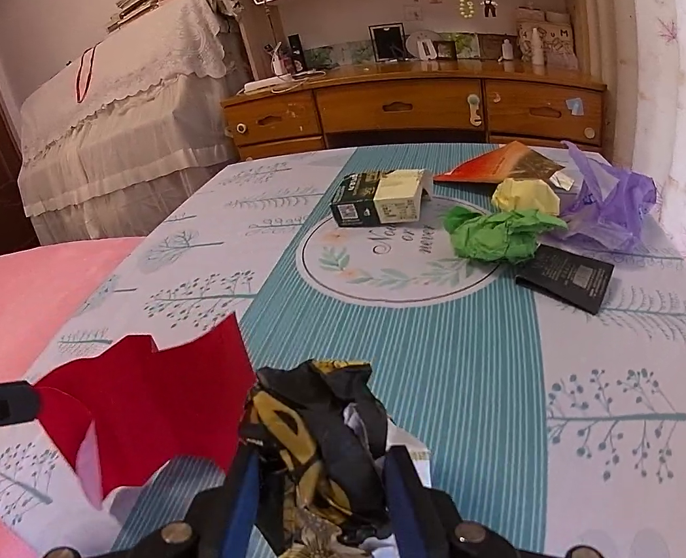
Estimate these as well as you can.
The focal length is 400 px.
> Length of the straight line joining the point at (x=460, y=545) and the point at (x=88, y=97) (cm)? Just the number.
177.7
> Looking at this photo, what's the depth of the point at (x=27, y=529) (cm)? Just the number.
14.9
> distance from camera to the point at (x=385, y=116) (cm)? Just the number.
97.2
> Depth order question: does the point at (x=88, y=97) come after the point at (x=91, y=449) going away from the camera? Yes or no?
Yes.
